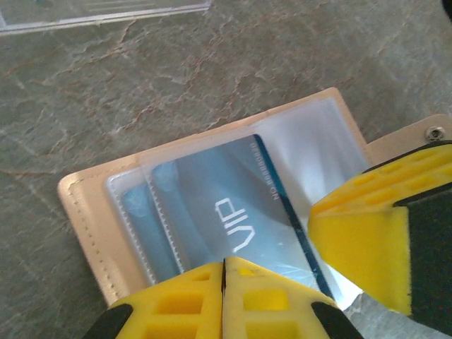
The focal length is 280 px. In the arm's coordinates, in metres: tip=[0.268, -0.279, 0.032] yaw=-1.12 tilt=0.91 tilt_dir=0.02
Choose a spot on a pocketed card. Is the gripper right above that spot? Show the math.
Pocketed card: pixel (223, 205)
Spot straight below the gripper: (202, 272)
Error right in the picture ≈ 0.006 m
Error up in the picture ≈ 0.027 m
Picture right, in the arm's axes = (cos(yaw), sin(yaw)) = (cos(-1.12), sin(-1.12)) = (0.436, -0.900)
Picture up, in the arm's axes = (-sin(yaw), cos(yaw)) = (0.900, 0.436)
Move = error right × picture right + error up × picture up = 0.006 × (0.436, -0.900) + 0.027 × (0.900, 0.436) = (0.027, 0.006) m
Target = tip + move = (0.268, -0.279) + (0.027, 0.006) = (0.295, -0.273) m
Length of the move = √(0.027² + 0.006²) = 0.028 m
Lined up (within 0.02 m)? 0.028 ≥ 0.02, so no
